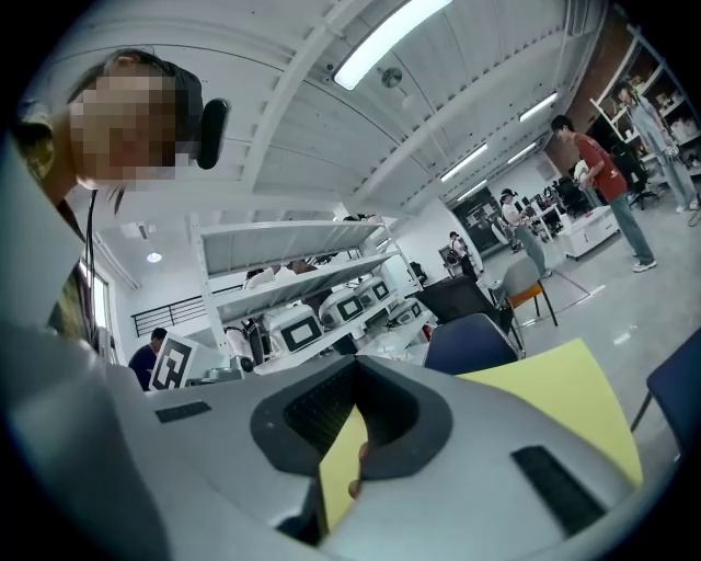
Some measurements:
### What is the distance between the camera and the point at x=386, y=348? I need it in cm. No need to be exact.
About 140 cm.

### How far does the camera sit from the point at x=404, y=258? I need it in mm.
About 2047 mm.

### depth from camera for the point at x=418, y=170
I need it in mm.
About 3099 mm.

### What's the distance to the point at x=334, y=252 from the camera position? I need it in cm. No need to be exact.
About 228 cm.

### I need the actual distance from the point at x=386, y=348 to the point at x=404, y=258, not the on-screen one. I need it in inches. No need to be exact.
About 45 in.

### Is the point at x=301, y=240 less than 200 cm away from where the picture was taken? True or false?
True.

